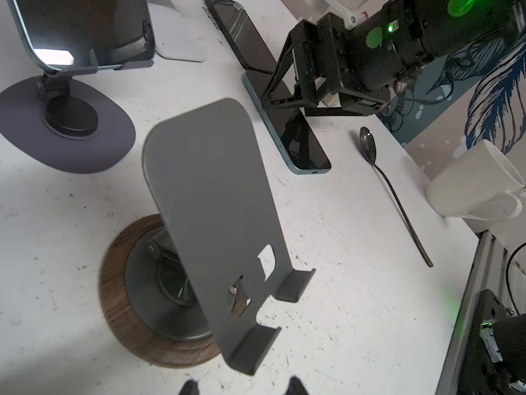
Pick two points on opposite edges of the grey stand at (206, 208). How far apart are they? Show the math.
Physical size ~ 9.8 cm
Opposite edges: (169, 119), (267, 350)
Size in pixels = sqrt((267 - 169)**2 + (350 - 119)**2) = 251 px
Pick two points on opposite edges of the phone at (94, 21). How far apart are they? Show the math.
Physical size ~ 7.0 cm
Opposite edges: (16, 21), (150, 21)
Size in pixels = 150 - 16 = 134 px
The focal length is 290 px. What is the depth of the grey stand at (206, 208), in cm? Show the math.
Distance = focal length * physical size / size in pixels = 290 * 9.8 / 251 = 11.3 cm
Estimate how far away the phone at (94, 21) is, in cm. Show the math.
Distance = focal length * physical size / size in pixels = 290 * 7.0 / 134 = 15.1 cm
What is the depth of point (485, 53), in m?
0.492
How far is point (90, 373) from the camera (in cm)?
14.2
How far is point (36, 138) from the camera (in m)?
0.189
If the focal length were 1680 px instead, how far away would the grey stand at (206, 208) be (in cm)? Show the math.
Distance = focal length * physical size / size in pixels = 1680 * 9.8 / 251 = 65.6 cm
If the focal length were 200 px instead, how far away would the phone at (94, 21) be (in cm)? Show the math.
Distance = focal length * physical size / size in pixels = 200 * 7.0 / 134 = 10.4 cm
